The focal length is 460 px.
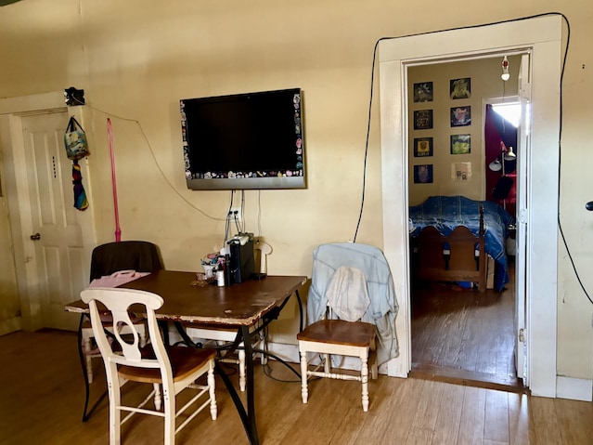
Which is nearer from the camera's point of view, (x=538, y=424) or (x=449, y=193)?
(x=538, y=424)

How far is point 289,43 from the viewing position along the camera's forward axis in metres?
2.98

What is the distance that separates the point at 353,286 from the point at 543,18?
1816 mm

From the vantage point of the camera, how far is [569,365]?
2619 mm

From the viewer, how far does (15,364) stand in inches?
135

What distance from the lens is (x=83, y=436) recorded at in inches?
97.1

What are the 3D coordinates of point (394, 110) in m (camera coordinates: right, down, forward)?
(0.59, -0.67, 2.77)

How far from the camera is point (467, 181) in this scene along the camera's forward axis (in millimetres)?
6314

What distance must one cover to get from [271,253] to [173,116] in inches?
48.7

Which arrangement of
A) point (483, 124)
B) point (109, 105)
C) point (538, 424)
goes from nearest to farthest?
point (538, 424), point (109, 105), point (483, 124)

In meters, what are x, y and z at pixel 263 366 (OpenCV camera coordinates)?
(-0.23, 1.00, 3.21)

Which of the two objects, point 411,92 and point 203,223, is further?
point 411,92

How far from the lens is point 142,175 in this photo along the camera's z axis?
11.6 ft

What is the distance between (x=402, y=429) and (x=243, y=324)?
1.03 metres

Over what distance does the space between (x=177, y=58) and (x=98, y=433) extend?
2.46m

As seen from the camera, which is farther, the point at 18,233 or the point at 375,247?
the point at 18,233

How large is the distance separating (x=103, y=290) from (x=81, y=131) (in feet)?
6.70

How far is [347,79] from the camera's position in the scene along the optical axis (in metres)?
2.88

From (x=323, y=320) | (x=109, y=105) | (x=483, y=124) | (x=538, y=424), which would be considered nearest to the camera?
(x=538, y=424)

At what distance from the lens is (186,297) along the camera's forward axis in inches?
99.4

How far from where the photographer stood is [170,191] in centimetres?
347

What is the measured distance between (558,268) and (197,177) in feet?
7.71

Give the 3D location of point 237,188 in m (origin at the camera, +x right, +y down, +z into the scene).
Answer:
(-0.41, -0.24, 3.21)
